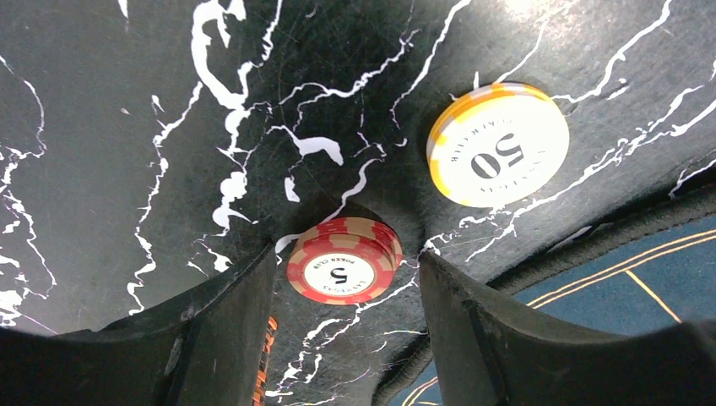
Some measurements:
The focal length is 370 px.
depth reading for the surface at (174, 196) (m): 0.13
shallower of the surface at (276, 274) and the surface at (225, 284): surface at (225, 284)
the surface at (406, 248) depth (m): 0.15
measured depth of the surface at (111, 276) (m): 0.16
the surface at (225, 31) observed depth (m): 0.09
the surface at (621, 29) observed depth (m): 0.09
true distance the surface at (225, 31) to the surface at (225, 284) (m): 0.07
